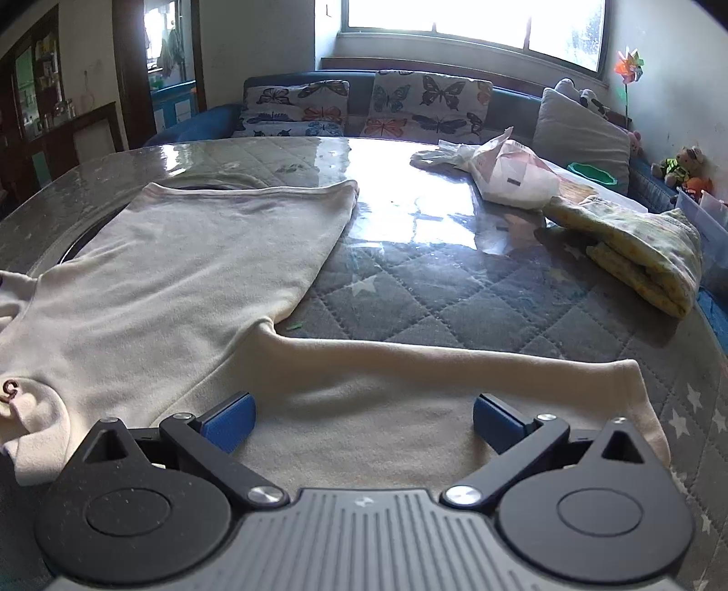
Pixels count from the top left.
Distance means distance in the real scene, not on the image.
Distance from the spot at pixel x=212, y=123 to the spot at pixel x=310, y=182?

My estimate is 152.6 cm.

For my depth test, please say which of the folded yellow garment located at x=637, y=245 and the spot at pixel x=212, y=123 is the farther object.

I'd go with the spot at pixel x=212, y=123.

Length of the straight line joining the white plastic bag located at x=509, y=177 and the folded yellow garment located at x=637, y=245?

About 15.2 cm.

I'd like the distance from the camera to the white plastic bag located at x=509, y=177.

Looks like 31.3 cm.

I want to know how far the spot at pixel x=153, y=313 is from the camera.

Somewhere near 20.0 cm.

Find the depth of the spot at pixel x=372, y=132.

Roughly 155.9 cm from the viewpoint.

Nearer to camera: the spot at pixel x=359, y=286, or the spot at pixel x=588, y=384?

The spot at pixel x=588, y=384 is closest.

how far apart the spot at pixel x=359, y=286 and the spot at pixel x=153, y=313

Roughly 14.6 cm in a straight line.

